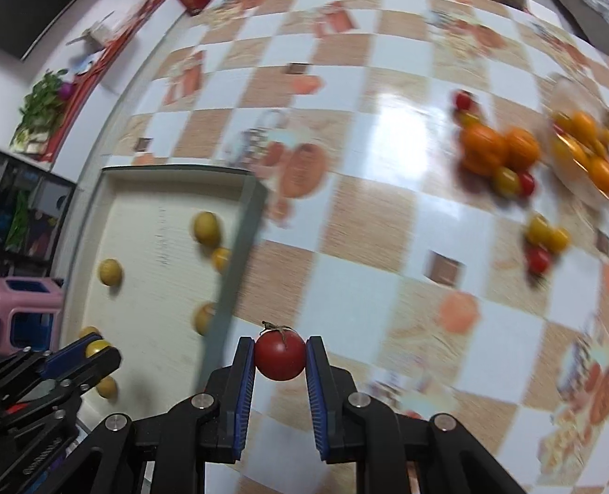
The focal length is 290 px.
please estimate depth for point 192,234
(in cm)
The depth is 21.8 cm.
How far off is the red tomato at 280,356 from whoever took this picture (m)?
Around 0.108 m.
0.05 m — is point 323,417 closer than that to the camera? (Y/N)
N
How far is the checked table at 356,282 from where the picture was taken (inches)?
The camera is 7.9 in from the checked table at 356,282.
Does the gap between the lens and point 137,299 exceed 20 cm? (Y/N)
Y
